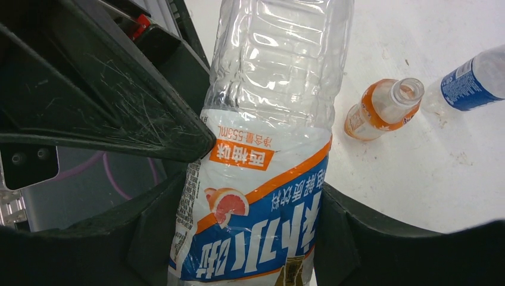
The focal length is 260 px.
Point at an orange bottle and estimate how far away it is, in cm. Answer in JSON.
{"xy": [386, 108], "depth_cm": 28.9}
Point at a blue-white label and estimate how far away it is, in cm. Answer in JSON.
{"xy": [465, 93], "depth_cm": 34.9}
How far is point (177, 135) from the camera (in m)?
0.10
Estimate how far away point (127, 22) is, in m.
0.14
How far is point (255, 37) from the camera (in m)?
0.10
